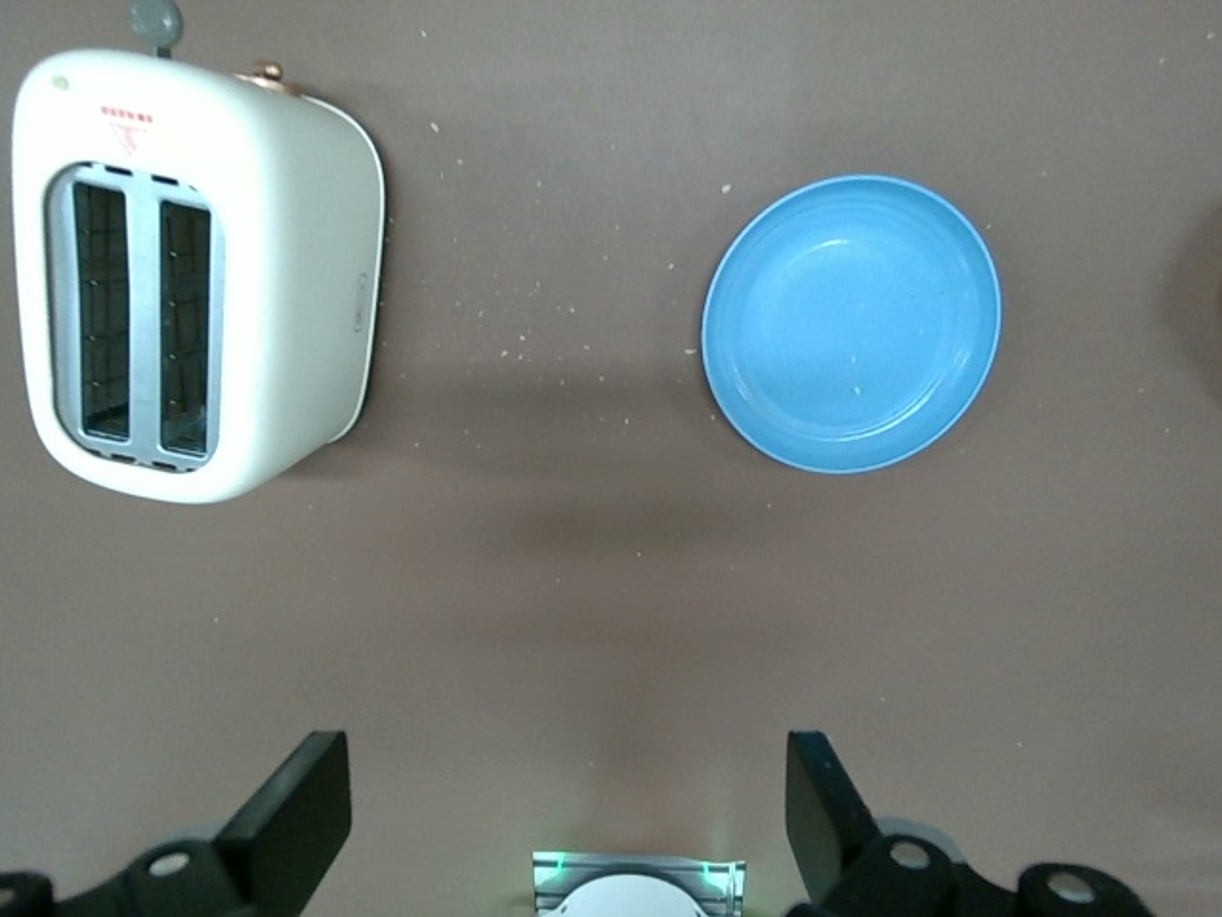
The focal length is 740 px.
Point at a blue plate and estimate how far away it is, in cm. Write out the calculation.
Position in the image: (854, 304)
Edge pixels: (703, 324), (999, 324)
Apparent span = 999 - 703 = 296 px
Real span ≈ 19.8 cm
Distance from the camera = focal length · real span / apparent span = 740 · 19.8 / 296 = 49.5 cm
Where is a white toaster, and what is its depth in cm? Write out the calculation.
Position in the image: (201, 209)
Edge pixels: (167, 499), (209, 71)
Apparent span = √((209 - 167)² + (499 - 71)²) = 430 px
Real span ≈ 21.5 cm
Distance from the camera = focal length · real span / apparent span = 740 · 21.5 / 430 = 37.0 cm
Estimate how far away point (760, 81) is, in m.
0.471
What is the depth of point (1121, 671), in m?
0.596
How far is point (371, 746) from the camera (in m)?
0.646
